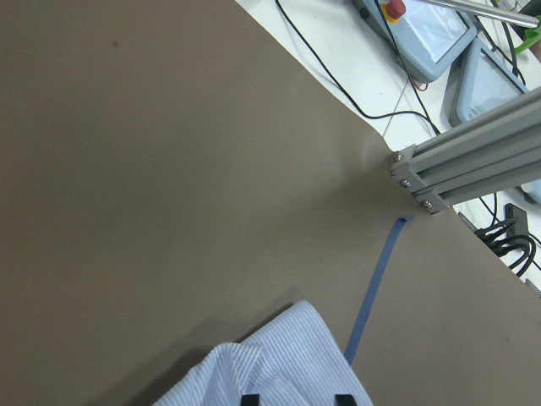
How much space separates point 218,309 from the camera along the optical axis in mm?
259

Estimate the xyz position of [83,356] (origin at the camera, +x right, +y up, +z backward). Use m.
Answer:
(-0.102, -0.083, -0.214)

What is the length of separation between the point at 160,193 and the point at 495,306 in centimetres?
36.2

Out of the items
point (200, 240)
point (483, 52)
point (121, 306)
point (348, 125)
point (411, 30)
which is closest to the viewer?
point (121, 306)

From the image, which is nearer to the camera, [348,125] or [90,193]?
[90,193]

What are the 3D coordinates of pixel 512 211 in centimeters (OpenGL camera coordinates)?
(39.5, -0.9, -64.2)

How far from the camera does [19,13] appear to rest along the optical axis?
246mm

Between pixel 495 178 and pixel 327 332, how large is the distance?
18.7 centimetres

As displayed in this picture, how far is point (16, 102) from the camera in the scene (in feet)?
0.760

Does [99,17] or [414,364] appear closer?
[99,17]

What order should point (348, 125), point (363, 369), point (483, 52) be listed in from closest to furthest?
1. point (363, 369)
2. point (348, 125)
3. point (483, 52)

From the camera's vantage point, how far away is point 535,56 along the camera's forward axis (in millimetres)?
903

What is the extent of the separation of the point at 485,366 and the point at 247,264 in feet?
0.885

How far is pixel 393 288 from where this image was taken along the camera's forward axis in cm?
34.4

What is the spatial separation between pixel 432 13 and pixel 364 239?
0.511 m

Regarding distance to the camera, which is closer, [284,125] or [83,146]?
[83,146]

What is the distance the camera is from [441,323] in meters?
0.363

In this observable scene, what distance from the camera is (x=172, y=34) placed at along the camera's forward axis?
0.982ft

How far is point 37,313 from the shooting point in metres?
0.209

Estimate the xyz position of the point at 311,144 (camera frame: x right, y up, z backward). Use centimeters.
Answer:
(3.5, 5.3, -34.1)

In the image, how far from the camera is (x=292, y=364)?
10.59 inches

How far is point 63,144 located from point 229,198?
0.112m

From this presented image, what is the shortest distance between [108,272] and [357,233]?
0.663 ft
